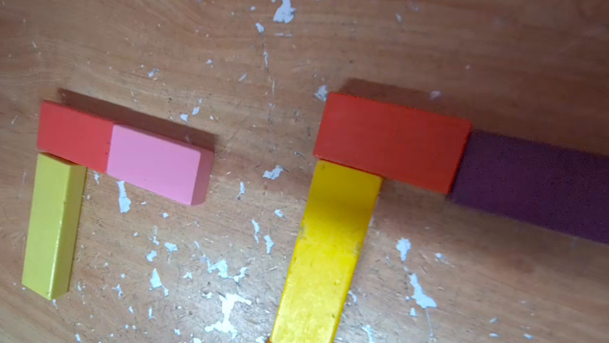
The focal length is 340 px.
Measured horizontally, which is nearer the right border of the photo: the yellow bar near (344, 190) or the dark purple block near (574, 192)?
the dark purple block
If someone pokes the left side of the yellow bar from the camera's perspective, does it slide closer or farther with respect to the dark purple block near (574, 192)?
closer
